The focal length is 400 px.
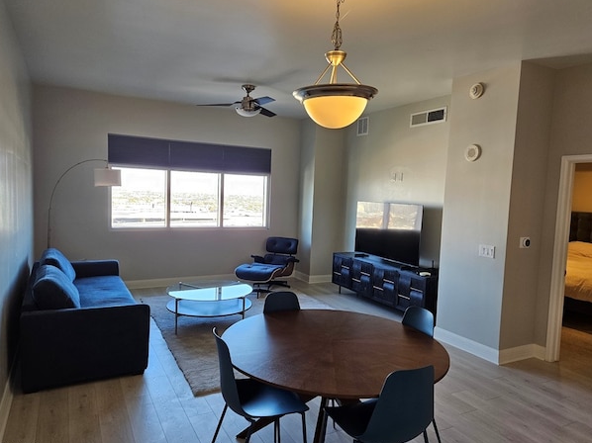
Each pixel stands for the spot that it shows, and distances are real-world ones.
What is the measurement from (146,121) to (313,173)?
9.08 ft

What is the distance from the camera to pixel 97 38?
349 centimetres

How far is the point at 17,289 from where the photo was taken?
3.55 meters

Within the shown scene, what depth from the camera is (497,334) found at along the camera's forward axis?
12.5ft

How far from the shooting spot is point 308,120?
7032 millimetres

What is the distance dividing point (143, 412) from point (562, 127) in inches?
170

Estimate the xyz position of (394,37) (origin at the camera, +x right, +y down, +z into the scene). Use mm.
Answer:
(780, -1462, 3216)

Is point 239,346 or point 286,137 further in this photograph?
point 286,137

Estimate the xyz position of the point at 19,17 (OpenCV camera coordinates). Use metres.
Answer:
(-2.12, -1.57, 3.09)

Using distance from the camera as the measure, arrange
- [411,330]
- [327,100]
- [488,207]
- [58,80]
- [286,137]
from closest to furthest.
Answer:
[327,100], [411,330], [488,207], [58,80], [286,137]

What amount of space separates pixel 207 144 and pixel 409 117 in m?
3.16

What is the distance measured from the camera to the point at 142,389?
3.11 m

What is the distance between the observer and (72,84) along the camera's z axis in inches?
207

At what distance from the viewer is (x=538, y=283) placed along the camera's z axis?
3997 mm

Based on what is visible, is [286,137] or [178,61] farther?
[286,137]

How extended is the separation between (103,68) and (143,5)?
1950mm

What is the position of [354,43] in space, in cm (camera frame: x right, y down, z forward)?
(49, -148, 337)

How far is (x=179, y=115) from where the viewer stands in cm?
626

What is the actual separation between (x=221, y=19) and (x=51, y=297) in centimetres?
243

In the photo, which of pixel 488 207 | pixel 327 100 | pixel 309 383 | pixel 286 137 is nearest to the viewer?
pixel 309 383

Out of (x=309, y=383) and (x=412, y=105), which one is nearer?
(x=309, y=383)

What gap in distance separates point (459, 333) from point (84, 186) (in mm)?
5255

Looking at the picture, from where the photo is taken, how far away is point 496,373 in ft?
11.9
